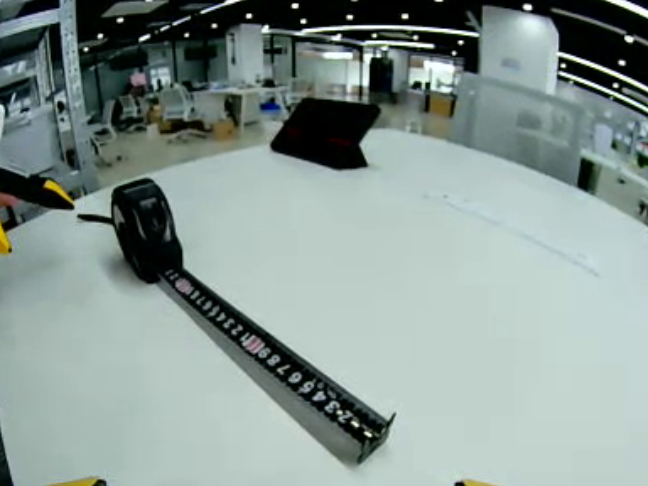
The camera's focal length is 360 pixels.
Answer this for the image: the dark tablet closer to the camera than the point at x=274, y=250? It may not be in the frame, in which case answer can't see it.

no

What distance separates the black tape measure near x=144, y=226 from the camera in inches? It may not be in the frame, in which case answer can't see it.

I'd say 11.0 inches.

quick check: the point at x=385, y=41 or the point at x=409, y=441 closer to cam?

Going with the point at x=409, y=441.

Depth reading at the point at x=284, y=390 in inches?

That's 7.5 inches.

